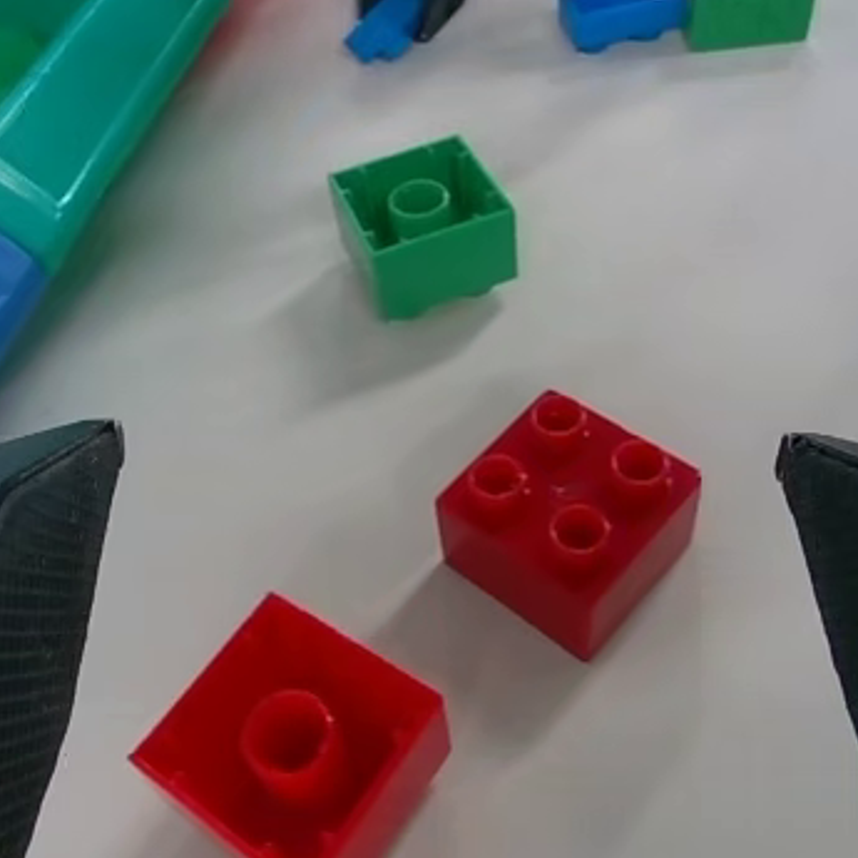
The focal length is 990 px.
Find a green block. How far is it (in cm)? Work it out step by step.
Position in the image: (424, 215)
Edge pixels: (404, 153), (453, 299)
Size in pixels = √((453 − 404)² + (299 − 153)²) = 154 px
Actual size ≈ 3.5 cm
Distance from the camera = focal length × actual size / size in pixels = 990 × 3.5 / 154 = 22.5 cm
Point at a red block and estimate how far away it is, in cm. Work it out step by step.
Position in the image: (573, 513)
Edge pixels: (482, 454), (657, 578)
Size in pixels = √((657 − 482)² + (578 − 454)²) = 214 px
Actual size ≈ 3.5 cm
Distance from the camera = focal length × actual size / size in pixels = 990 × 3.5 / 214 = 16.2 cm
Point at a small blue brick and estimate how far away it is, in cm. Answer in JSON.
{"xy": [640, 8], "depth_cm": 27.0}
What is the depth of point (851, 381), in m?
0.196
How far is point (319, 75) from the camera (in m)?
0.298
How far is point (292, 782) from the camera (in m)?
0.126
